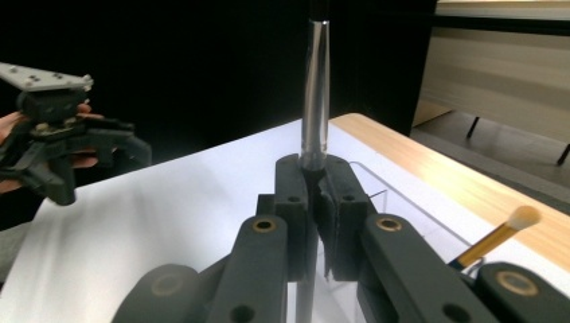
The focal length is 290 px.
(1) So how far away from us is the spot at (196, 140) in this picture in mm?
Solution: 877 millimeters
(2) The spot at (523, 186): how much farther than the spot at (26, 159) in mm?
Solution: 1012 millimeters
(3) The spot at (460, 260) or the spot at (289, 131): which one is farther away from the camera?
Solution: the spot at (289, 131)
(4) What's the z-distance of the spot at (234, 178) from the camera in mm?
Solution: 443 millimeters
(5) I'd like to know the distance between the spot at (523, 186) and the spot at (196, 140). [mm]
Solution: 1393 millimeters
(6) Where along the depth axis is the spot at (257, 23), counting from the camera in mm?
Solution: 822 millimeters
(7) How much distance lies between the spot at (460, 260) and the spot at (289, 131), point to point in mm?
Solution: 413 millimeters
